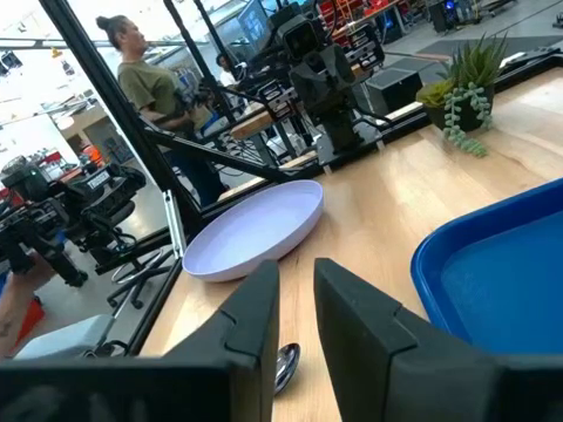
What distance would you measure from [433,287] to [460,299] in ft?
0.077

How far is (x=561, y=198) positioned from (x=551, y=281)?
99 millimetres

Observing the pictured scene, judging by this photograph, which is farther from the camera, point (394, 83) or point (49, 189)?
point (394, 83)

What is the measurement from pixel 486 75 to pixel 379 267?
36.8 cm

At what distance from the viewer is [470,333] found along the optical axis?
0.292m

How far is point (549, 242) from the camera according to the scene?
33.4 centimetres

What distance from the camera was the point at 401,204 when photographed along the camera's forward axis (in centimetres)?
51.6

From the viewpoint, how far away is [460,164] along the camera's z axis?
21.00 inches

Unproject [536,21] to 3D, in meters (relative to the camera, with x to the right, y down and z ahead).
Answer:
(2.772, -2.061, 4.209)

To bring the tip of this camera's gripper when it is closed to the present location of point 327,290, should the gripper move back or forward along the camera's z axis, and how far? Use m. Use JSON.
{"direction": "back", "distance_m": 0.021}

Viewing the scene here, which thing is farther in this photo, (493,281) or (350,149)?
(350,149)

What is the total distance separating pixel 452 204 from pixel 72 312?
3604 mm

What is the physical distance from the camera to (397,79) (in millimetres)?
2564

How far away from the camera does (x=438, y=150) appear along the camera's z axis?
2.011ft

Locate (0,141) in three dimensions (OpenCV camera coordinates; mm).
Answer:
(-3508, -872, 4562)

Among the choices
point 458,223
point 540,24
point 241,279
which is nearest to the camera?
point 458,223

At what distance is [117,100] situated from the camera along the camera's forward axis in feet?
2.491

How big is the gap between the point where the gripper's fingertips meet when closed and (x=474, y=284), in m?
0.279

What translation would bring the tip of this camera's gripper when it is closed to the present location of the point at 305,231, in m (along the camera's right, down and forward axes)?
(0.028, 0.011, 0.441)

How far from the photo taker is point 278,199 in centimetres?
74.3

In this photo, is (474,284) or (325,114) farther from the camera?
(325,114)

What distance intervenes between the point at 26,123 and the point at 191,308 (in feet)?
17.597

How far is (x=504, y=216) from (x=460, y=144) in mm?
242

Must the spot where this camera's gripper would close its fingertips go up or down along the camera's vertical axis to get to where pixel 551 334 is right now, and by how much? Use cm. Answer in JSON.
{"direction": "down", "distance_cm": 6.5}

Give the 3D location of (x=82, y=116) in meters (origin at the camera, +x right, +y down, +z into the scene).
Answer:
(-2.664, -1.265, 4.958)

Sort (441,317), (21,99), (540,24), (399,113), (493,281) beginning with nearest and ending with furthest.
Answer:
(441,317)
(493,281)
(399,113)
(540,24)
(21,99)

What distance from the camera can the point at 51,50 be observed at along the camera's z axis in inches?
190.57
